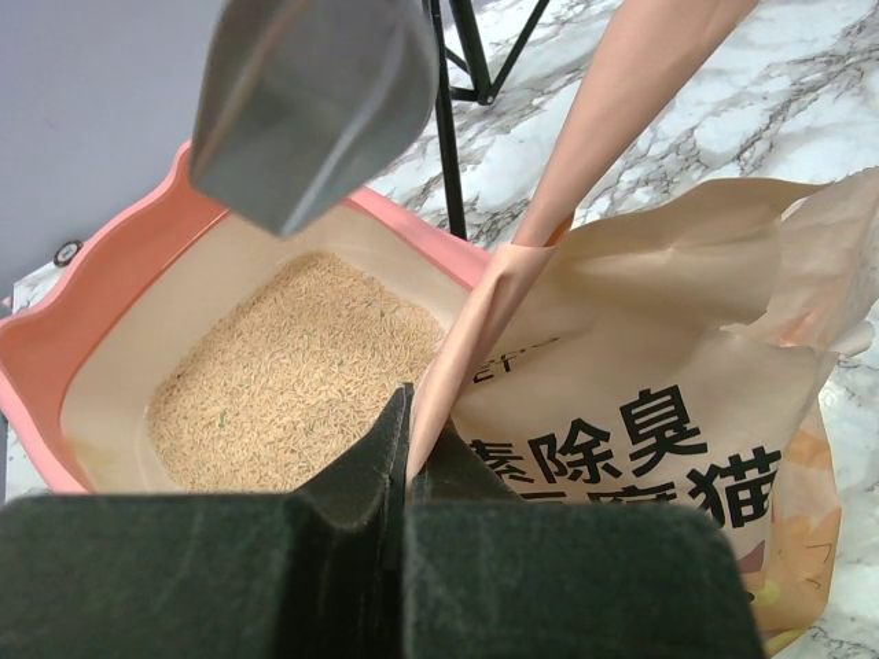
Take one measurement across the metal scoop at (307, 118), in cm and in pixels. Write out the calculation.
Real size ≈ 9.6 cm
Endpoints: (197, 118), (427, 118)
Size in pixels = 427 - 197 = 230 px
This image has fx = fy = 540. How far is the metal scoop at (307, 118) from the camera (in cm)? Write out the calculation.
Depth = focal length · real size / size in pixels = 540 · 9.6 / 230 = 22.5 cm
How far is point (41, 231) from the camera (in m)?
0.642
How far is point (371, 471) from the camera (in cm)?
9.0
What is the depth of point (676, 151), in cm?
46.2
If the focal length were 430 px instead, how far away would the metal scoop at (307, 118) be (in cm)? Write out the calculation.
Depth = focal length · real size / size in pixels = 430 · 9.6 / 230 = 17.9 cm
